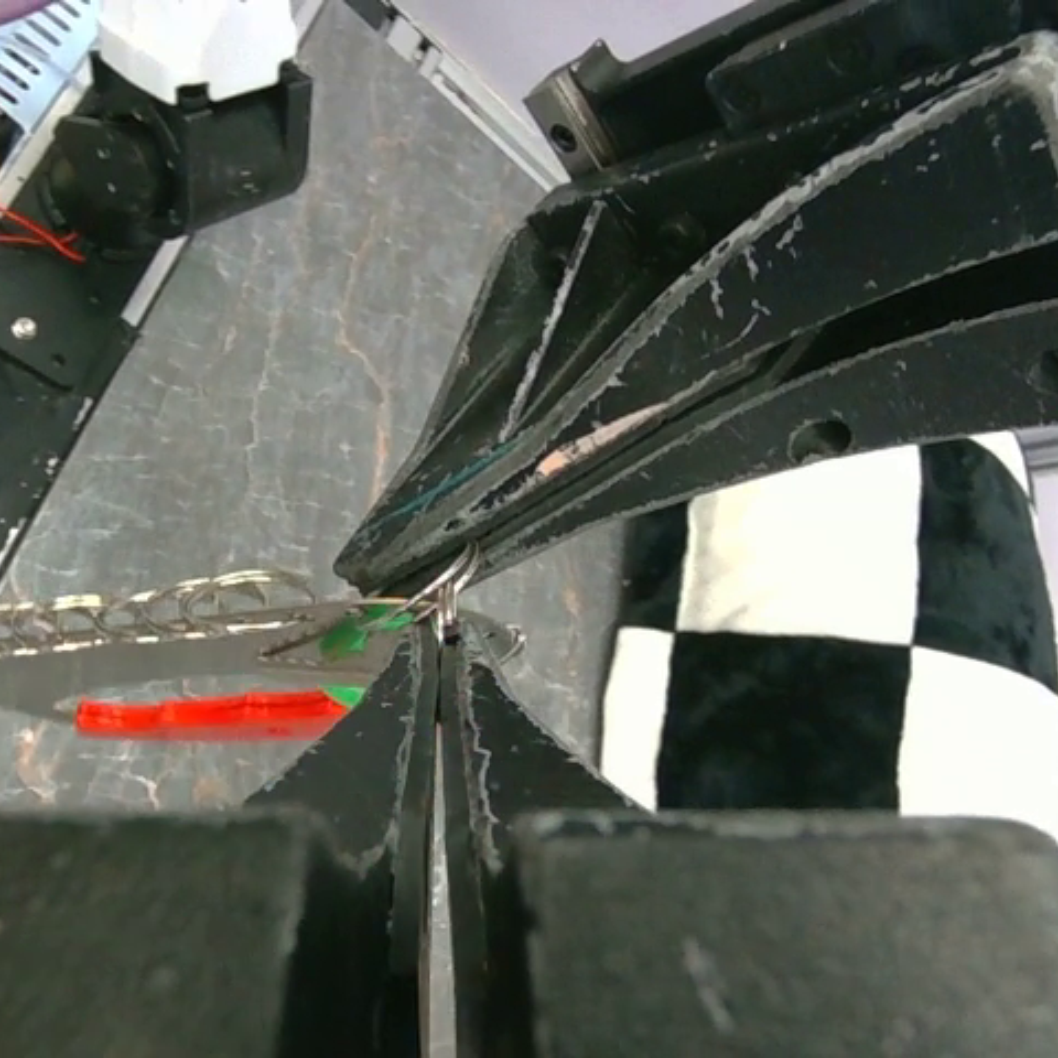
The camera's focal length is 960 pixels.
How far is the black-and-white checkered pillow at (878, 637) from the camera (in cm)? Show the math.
Actual span ≈ 28.5 cm
Endpoints: (618, 637), (1054, 637)
Span in pixels = 1054 − 618 = 436 px
Distance = focal length × actual span / span in pixels = 960 × 28.5 / 436 = 62.8 cm
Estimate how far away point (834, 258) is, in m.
0.126
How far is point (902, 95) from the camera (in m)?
0.119
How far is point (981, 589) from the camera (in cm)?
59.5
